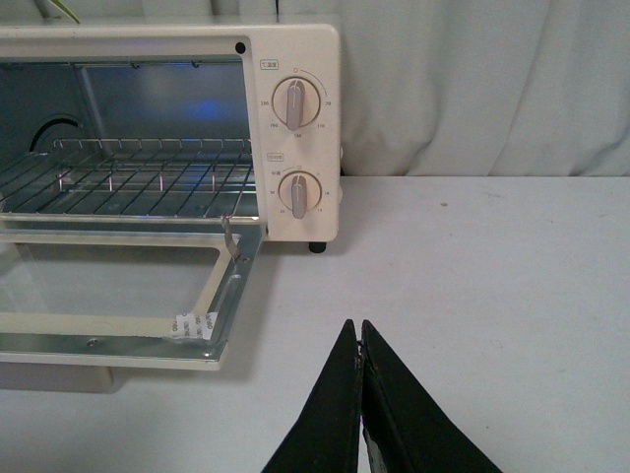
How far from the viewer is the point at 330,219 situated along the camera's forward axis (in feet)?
1.134

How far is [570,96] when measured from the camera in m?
0.482

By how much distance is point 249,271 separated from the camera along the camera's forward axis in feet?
0.987

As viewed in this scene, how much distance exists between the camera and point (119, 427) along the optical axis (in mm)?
237

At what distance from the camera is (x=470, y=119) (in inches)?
19.60

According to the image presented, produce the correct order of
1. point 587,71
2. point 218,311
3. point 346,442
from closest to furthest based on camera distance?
point 346,442 < point 218,311 < point 587,71

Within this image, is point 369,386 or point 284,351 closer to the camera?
point 369,386

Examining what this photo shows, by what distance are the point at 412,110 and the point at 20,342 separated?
0.455m

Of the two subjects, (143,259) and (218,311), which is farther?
(143,259)

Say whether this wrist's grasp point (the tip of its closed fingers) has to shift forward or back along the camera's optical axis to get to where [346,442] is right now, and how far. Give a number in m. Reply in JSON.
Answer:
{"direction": "back", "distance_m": 0.039}

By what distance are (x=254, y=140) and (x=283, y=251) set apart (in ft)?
0.408

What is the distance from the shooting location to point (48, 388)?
25.6 cm

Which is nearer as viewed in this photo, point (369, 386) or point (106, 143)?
point (369, 386)

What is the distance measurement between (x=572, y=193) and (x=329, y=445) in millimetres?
577

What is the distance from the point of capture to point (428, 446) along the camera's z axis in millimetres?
61

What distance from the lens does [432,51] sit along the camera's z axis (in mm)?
450

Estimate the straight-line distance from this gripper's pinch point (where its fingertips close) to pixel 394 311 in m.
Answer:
0.235

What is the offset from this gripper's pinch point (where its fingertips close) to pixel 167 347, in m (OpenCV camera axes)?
(-0.097, 0.041, 0.134)

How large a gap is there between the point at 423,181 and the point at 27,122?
0.478 metres

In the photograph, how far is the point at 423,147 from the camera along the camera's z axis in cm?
52.5

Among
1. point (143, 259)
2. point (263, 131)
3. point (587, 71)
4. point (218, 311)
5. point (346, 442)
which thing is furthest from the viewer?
point (587, 71)

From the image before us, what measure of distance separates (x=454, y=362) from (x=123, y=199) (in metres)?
0.381

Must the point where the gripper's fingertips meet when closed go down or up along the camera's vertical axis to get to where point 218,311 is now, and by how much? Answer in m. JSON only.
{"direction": "down", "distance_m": 0.025}

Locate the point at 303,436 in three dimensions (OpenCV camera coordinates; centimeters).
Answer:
(-0.2, 3.1, 6.2)

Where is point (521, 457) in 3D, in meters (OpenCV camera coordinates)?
(0.118, 0.125, 0.223)

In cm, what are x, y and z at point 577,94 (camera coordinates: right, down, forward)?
(32.4, -18.2, 48.0)

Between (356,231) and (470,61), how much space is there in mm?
241
